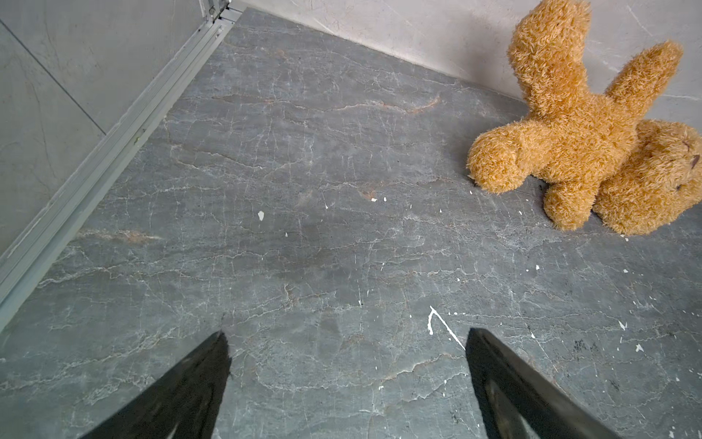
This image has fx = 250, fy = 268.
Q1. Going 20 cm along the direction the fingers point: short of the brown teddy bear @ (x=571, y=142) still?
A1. Yes

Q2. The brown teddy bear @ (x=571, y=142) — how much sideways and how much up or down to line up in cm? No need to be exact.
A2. Right 27 cm; up 2 cm

